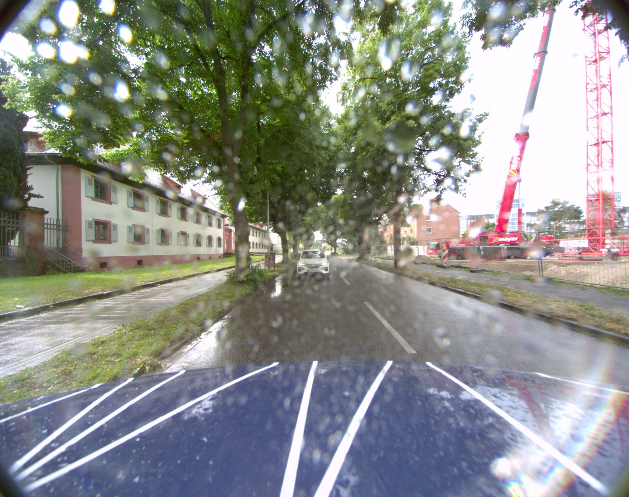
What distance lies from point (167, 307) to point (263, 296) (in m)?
3.06

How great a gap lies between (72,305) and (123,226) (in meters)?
15.1

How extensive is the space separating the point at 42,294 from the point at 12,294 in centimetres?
83

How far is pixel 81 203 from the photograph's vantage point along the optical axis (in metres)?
14.3

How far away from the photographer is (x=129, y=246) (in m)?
18.0

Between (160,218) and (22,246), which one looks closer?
(22,246)

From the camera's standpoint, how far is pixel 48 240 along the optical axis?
45.3 feet

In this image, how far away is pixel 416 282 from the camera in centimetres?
1061

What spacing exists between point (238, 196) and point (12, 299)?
263 inches

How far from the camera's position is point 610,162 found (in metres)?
35.1

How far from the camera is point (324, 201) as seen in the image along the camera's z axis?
31646 millimetres

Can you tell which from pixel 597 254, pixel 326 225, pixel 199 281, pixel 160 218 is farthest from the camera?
pixel 326 225

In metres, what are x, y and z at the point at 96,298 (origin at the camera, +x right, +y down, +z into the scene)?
(-6.46, 1.40, 6.51)

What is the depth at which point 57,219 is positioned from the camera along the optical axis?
13765 mm

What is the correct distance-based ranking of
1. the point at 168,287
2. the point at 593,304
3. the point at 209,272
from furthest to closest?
the point at 209,272 → the point at 168,287 → the point at 593,304

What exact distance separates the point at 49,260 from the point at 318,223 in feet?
148

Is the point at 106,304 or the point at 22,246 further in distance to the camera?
the point at 22,246

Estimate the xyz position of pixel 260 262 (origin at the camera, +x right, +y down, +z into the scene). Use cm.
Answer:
(-608, 126, 2433)

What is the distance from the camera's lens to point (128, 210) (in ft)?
58.8

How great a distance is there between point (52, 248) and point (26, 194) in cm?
360

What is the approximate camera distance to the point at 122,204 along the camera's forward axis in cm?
1741

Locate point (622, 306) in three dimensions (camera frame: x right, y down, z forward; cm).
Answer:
(788, 143, 568)
